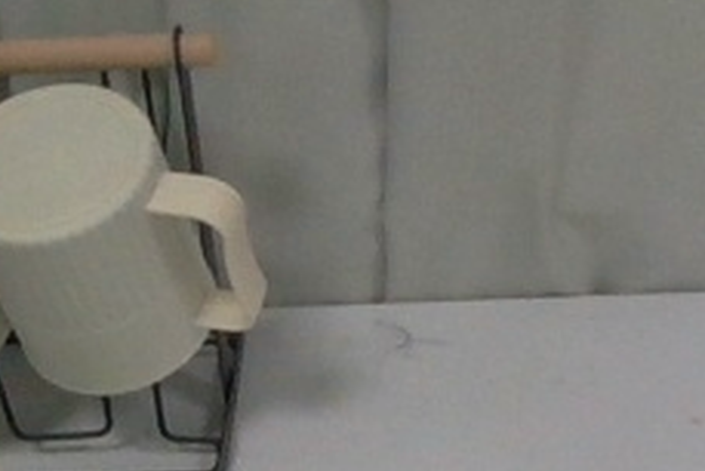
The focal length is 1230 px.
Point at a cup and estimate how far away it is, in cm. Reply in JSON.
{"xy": [66, 201], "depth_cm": 41.2}
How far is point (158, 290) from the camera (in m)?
0.448
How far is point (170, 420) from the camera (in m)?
0.541
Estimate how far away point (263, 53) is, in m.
0.541
